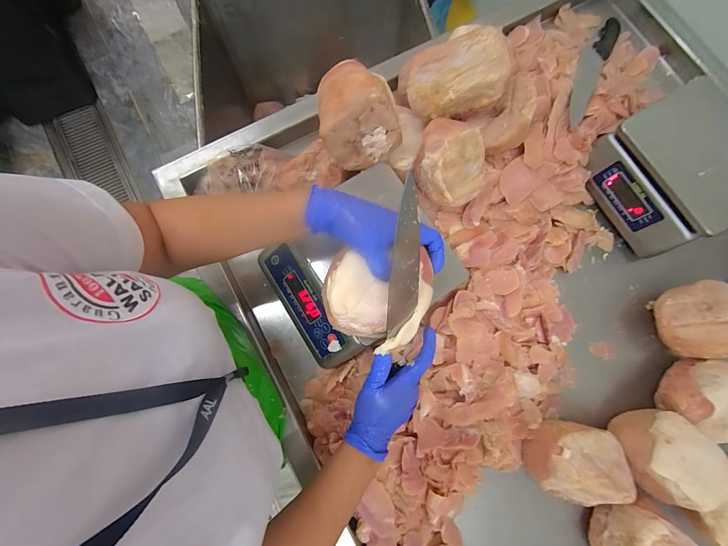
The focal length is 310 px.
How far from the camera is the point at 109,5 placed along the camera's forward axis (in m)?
1.694

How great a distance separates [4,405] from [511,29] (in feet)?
2.891

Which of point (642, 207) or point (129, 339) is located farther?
point (642, 207)

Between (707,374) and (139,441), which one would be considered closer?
(139,441)

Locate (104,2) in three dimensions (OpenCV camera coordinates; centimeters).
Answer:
(-141.1, -147.0, 169.5)

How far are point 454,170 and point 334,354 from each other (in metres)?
0.339

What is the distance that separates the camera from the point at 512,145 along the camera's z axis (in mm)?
528

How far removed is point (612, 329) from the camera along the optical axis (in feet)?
1.858

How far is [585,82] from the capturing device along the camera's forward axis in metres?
0.563

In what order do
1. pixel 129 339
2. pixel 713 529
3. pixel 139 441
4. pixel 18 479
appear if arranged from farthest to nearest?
pixel 713 529 > pixel 129 339 > pixel 139 441 > pixel 18 479

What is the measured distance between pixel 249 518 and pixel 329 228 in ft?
0.870

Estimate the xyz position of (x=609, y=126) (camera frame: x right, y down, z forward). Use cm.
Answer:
(43.9, -26.3, 55.9)

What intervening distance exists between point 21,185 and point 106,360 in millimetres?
169

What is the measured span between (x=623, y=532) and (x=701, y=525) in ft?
0.405

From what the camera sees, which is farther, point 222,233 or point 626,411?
point 626,411

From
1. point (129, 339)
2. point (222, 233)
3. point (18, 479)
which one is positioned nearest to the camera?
point (18, 479)

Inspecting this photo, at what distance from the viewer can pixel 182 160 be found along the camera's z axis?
543mm

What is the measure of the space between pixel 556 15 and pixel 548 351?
2.298 ft

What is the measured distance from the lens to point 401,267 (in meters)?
0.307

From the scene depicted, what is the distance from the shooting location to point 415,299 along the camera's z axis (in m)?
0.358

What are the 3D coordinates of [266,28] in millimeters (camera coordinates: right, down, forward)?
(-323, -812, 1037)

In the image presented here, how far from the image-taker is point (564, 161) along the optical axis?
548 millimetres

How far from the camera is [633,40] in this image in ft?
2.146
